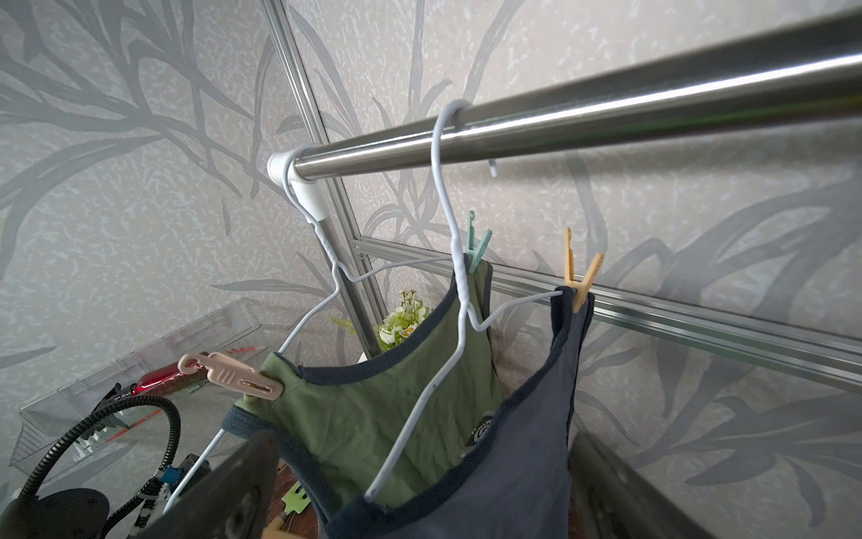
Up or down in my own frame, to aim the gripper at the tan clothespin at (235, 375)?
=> down
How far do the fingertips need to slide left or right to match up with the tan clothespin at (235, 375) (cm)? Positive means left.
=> 13.6
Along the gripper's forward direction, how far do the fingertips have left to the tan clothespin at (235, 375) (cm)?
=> 10.1
